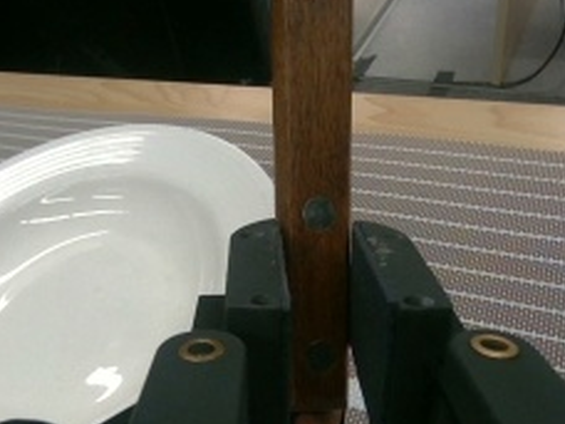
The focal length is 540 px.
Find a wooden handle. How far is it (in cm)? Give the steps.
Position in the image: (325, 58)
Edges: (276, 197), (348, 197)
Size in the image = 348 - 276 = 72 px
Physical size ~ 1.3 cm
Distance from the camera = focal length * physical size / size in the image = 540 * 1.3 / 72 = 9.8 cm
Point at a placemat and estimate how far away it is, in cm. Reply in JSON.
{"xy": [516, 216], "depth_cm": 24.5}
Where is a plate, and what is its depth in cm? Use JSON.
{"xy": [1, 321], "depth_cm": 26.3}
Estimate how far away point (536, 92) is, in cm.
144.7
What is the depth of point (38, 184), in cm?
28.6
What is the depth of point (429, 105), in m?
0.344
